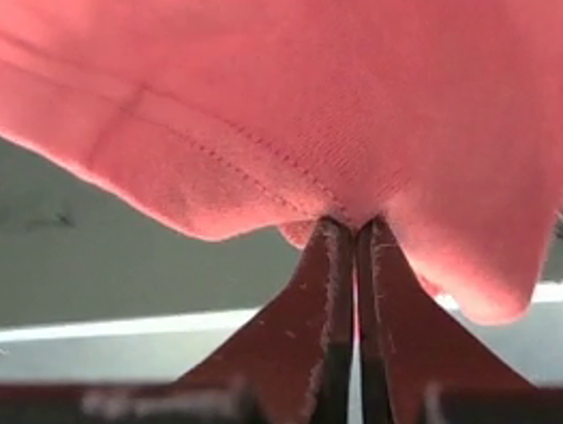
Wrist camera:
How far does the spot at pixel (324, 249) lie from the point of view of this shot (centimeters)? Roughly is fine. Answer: About 13 cm
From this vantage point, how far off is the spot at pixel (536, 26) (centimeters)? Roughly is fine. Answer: About 19 cm
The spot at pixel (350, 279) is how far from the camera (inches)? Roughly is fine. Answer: About 5 in
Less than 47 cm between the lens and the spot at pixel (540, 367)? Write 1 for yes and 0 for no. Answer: 1
